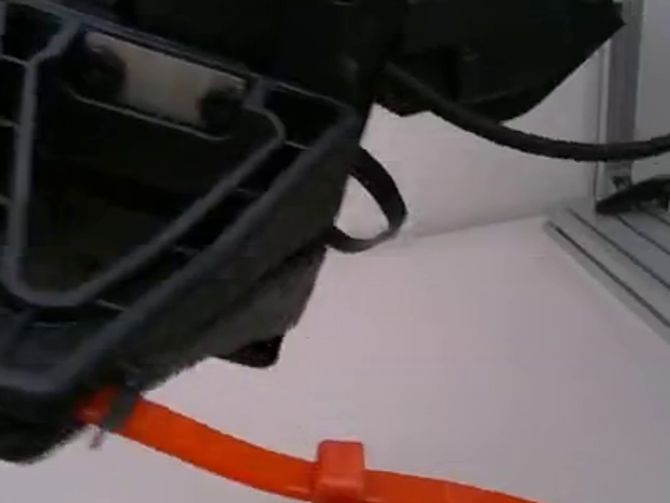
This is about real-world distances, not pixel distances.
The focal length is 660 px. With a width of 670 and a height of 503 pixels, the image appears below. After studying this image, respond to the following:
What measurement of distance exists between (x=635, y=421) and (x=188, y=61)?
1.660 ft

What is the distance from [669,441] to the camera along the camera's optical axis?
48.5 centimetres

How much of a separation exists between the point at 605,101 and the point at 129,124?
0.857 metres

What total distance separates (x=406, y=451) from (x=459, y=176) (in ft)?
1.538

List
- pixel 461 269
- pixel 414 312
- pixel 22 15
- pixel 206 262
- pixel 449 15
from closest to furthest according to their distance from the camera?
pixel 206 262 < pixel 22 15 < pixel 449 15 < pixel 414 312 < pixel 461 269

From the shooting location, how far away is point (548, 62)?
0.204 m

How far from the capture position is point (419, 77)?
20.0cm

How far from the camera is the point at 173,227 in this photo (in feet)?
0.304

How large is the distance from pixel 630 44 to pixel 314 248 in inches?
33.04

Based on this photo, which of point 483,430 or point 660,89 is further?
point 660,89

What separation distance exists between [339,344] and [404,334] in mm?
70

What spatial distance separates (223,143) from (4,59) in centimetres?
3.5

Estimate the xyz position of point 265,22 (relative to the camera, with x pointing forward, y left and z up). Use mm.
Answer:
(127, 13, 42)

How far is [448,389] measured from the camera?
1.931 ft

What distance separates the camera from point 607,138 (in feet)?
2.880

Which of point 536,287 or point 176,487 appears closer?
point 176,487

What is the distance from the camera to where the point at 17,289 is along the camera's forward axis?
0.246 feet

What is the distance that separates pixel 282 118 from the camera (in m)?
0.117

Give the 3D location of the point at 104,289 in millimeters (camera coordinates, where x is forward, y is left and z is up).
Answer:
(80, 28, -5)

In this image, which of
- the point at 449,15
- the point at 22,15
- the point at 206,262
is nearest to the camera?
the point at 206,262

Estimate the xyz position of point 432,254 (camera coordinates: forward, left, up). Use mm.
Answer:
(867, -129, -4)

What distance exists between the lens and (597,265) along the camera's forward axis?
74.3 cm

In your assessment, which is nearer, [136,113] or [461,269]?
[136,113]
